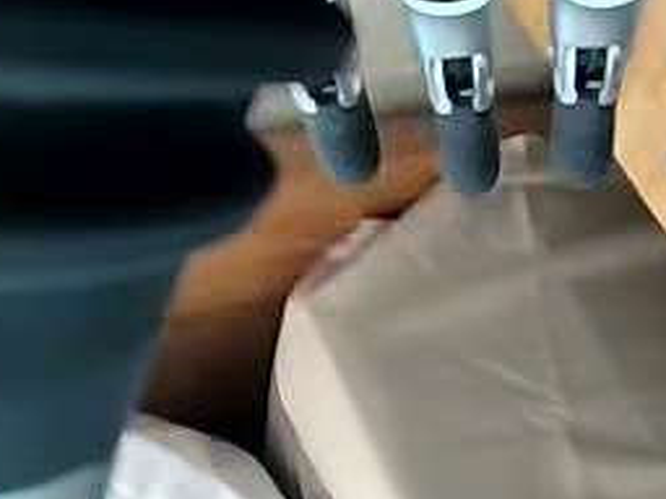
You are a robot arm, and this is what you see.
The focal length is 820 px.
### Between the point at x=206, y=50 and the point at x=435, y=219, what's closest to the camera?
the point at x=206, y=50

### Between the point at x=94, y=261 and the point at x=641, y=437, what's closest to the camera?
the point at x=94, y=261

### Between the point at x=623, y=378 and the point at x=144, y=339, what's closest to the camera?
the point at x=144, y=339

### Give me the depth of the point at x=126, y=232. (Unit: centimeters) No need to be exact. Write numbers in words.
seven centimetres

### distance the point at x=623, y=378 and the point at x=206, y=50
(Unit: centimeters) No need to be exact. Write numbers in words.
fifty centimetres

